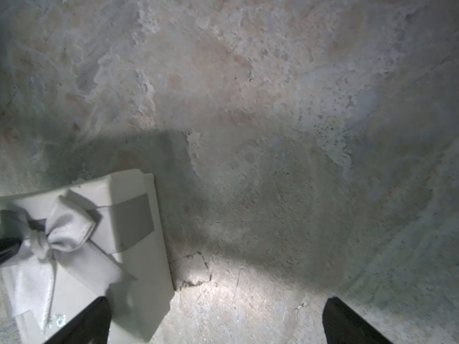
the small white box at (140,299) depth (from camera) = 101 mm
the small white box at (140,299) L/R = left
